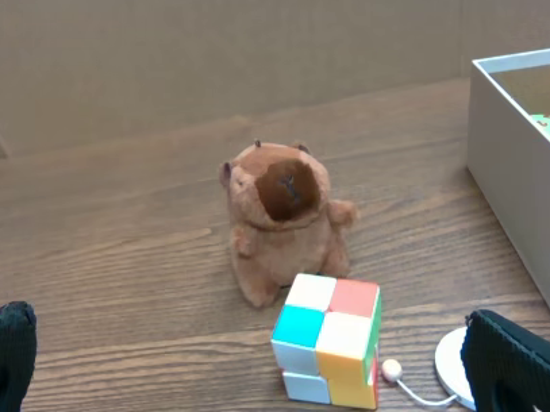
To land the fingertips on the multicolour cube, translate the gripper 40 millimeters right, 103 millimeters down and 100 millimeters forward.
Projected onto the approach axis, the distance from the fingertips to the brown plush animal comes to 166 millimeters.
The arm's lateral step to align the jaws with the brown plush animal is 23 millimeters right.
